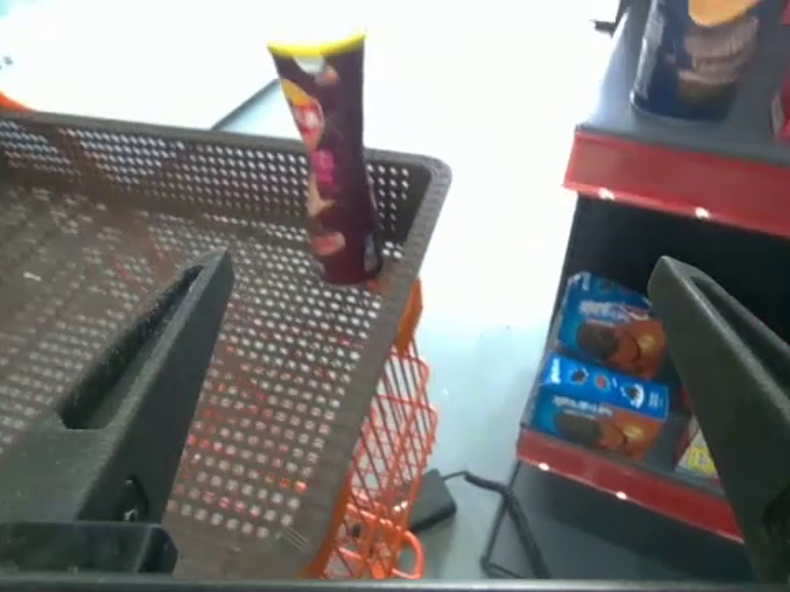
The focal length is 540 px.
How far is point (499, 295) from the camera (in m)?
1.594
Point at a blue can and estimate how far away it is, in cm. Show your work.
Position in the image: (700, 33)
Opposite edges: (642, 44), (745, 64)
Size in pixels = sqrt((745 - 642)^2 + (64 - 44)^2) = 105 px
Actual size ≈ 6.6 cm
Depth = focal length * actual size / size in pixels = 540 * 6.6 / 105 = 33.9 cm
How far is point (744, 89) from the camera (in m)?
0.411
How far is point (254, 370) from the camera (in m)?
0.428
